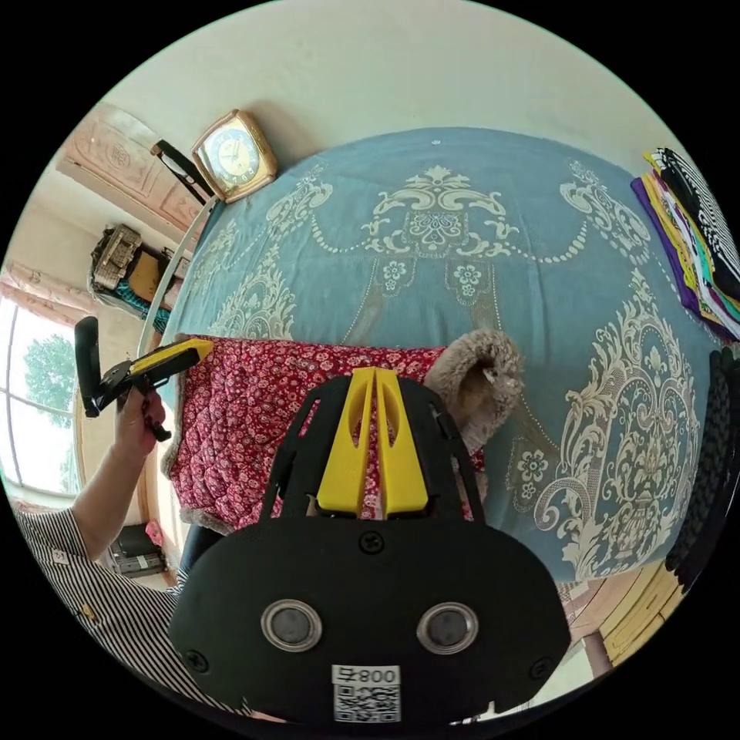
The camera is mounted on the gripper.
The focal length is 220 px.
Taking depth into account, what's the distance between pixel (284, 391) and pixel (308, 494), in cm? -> 19.8 cm
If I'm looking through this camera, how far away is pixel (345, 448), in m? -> 0.075 m
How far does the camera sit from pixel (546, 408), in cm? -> 18.6 cm
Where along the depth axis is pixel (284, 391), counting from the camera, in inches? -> 9.5 in
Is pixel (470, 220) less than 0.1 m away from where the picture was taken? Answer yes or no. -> no
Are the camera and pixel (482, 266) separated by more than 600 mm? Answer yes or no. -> no
